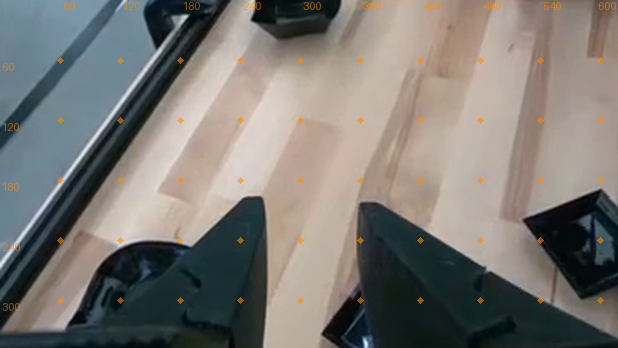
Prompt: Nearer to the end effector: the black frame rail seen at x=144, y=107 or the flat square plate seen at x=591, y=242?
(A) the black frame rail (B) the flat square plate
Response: B

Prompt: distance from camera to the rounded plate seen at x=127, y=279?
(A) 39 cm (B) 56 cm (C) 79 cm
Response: A

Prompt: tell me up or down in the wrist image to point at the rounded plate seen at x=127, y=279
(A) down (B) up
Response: A

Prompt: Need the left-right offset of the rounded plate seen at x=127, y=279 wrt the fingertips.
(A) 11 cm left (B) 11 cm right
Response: A

